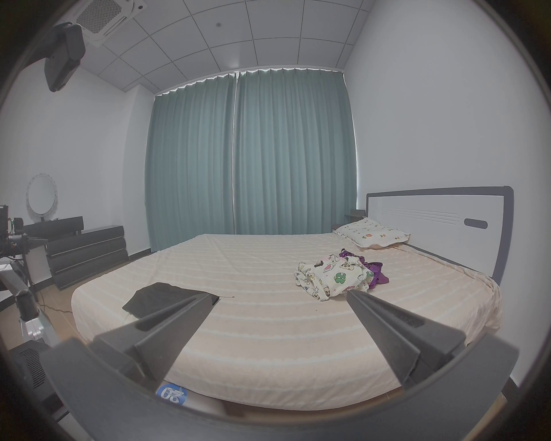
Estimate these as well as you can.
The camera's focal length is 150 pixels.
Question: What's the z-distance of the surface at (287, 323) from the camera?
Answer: 0.39 metres

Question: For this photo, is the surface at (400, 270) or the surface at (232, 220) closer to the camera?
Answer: the surface at (400, 270)

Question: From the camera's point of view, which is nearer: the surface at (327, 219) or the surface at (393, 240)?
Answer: the surface at (393, 240)

